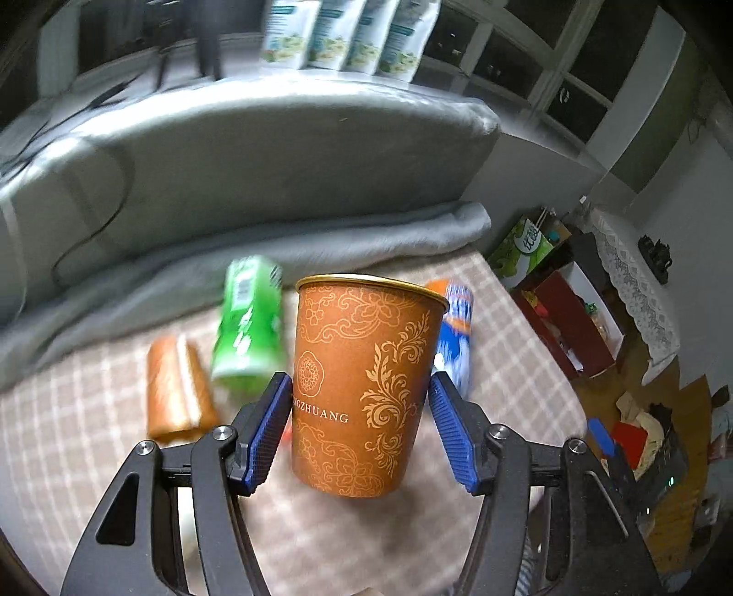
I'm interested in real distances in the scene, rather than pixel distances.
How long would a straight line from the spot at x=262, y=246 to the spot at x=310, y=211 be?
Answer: The distance is about 7.1 cm.
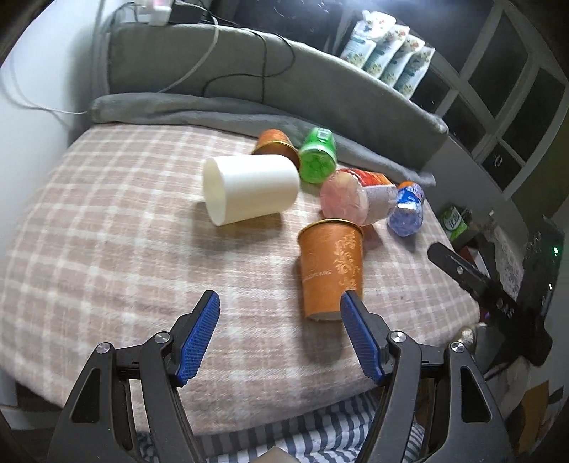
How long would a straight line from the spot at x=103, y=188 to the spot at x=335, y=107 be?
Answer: The distance is about 43.2 cm.
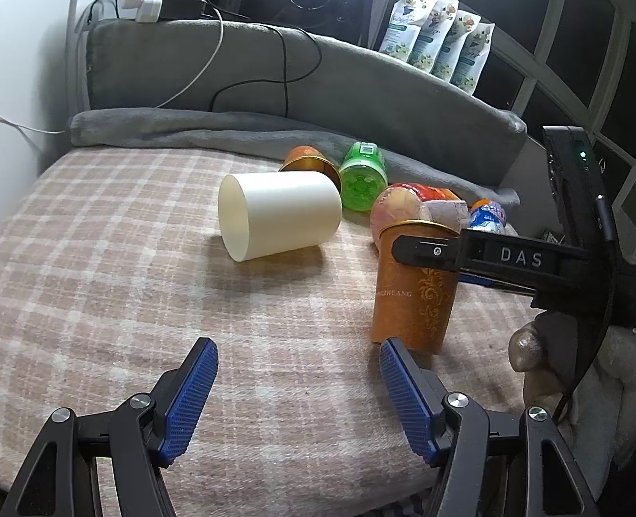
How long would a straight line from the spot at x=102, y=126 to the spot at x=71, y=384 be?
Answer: The distance is about 36.8 cm.
